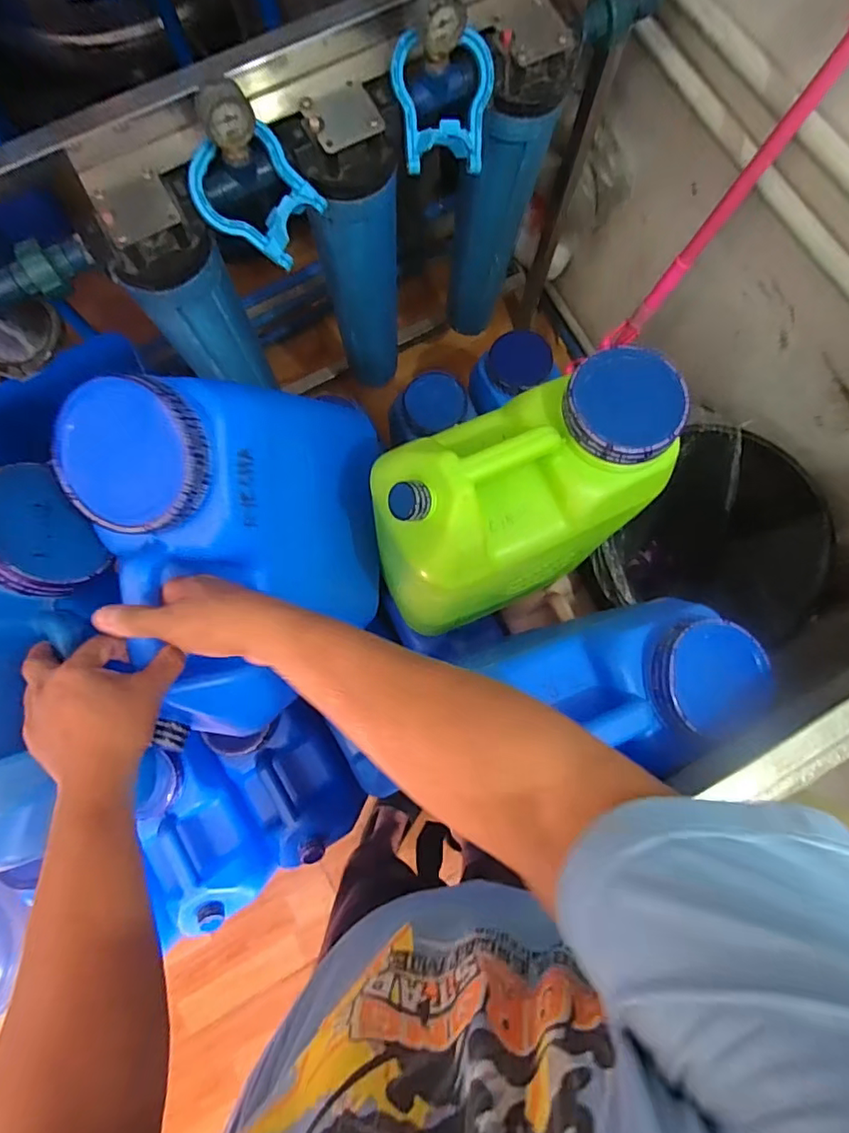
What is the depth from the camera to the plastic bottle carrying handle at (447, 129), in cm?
61.1
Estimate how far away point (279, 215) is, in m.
0.577
